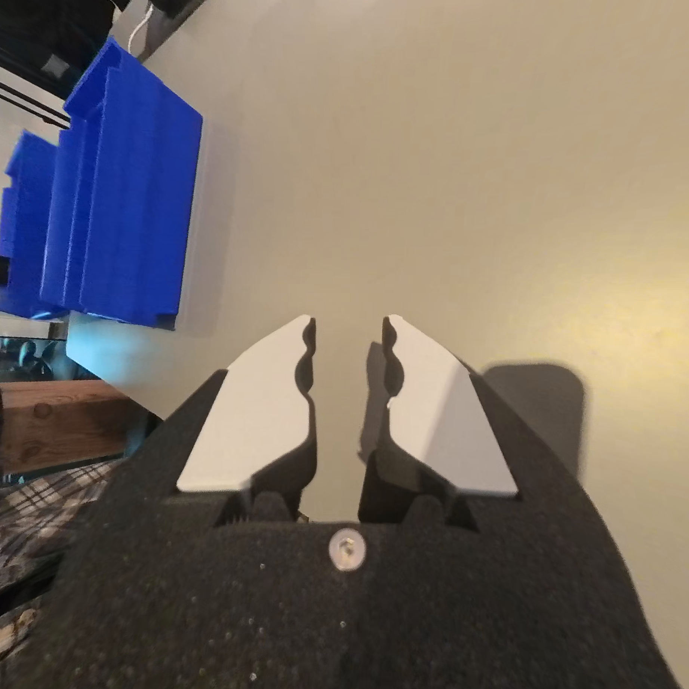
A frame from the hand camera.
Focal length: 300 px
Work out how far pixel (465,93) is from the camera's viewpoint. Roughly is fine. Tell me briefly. Pixel (465,93) is at a depth of 19 cm.
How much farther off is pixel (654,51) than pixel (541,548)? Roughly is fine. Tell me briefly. The distance from the camera to pixel (654,51) exceeds that to pixel (541,548) by 8 cm.
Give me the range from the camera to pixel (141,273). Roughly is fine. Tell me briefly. From the lens, pixel (141,273) is about 36 cm away.
